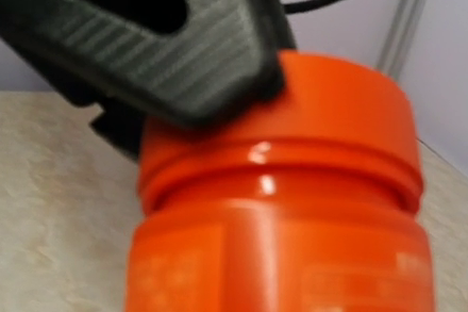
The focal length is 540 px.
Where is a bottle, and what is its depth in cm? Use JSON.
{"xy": [281, 297], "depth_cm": 6.4}
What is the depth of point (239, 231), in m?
0.068
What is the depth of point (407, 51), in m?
0.930
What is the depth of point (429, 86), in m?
0.885
